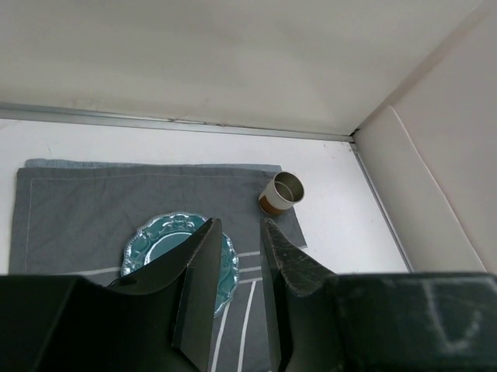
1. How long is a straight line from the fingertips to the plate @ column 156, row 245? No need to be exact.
Distance is 17 in.
